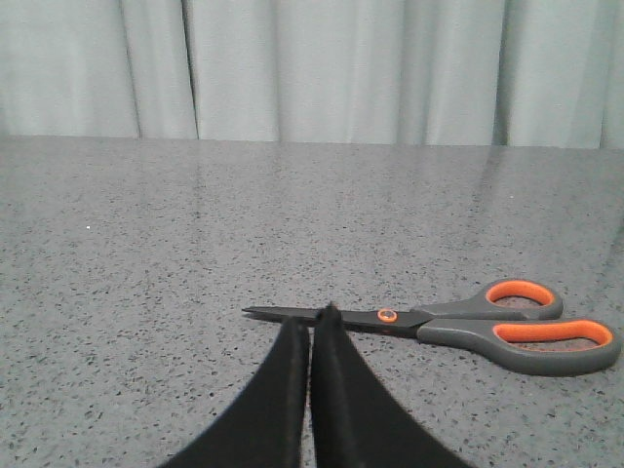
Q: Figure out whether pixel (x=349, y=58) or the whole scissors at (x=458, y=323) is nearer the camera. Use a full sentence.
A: Comparing the whole scissors at (x=458, y=323) with pixel (x=349, y=58), the nearer to the camera is the whole scissors at (x=458, y=323).
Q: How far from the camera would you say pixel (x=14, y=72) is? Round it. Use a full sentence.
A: The image puts pixel (x=14, y=72) at a depth of 58 centimetres.
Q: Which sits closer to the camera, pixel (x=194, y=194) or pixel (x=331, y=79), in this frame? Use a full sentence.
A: Looking at pixel (x=194, y=194) and pixel (x=331, y=79), what sits nearer the lens is pixel (x=194, y=194).
